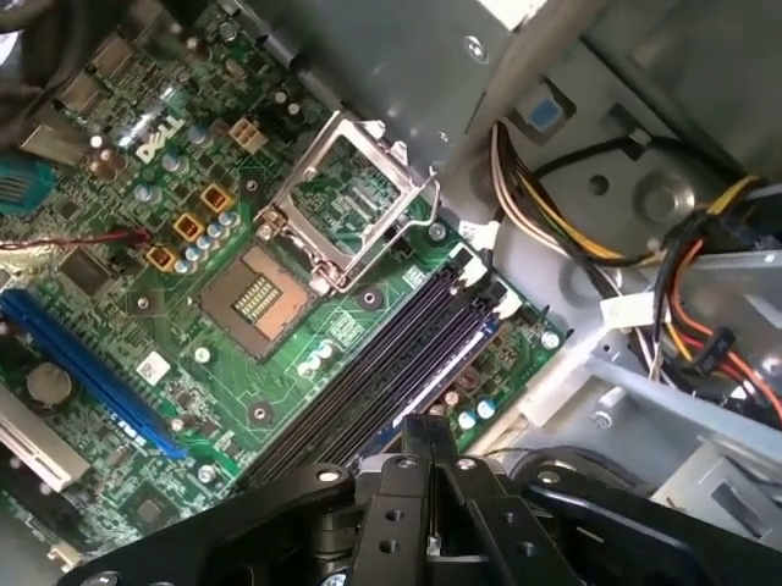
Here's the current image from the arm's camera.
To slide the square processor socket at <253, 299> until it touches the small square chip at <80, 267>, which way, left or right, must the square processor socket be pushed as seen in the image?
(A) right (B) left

(B)

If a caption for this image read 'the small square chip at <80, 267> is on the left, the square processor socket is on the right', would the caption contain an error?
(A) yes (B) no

(B)

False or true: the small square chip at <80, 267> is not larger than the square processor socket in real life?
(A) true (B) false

(A)

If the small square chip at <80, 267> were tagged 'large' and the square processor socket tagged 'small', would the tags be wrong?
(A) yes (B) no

(A)

